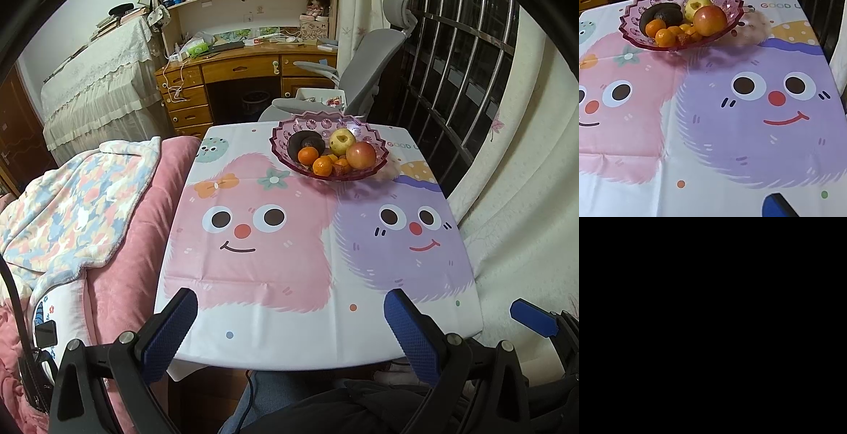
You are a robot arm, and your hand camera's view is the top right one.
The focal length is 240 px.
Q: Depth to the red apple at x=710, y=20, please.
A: 43.2 cm
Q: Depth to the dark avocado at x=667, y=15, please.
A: 50.6 cm
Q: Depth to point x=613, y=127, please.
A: 41.4 cm
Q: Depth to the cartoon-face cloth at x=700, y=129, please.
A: 40.0 cm
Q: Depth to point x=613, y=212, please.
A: 33.1 cm
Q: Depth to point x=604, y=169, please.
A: 37.1 cm
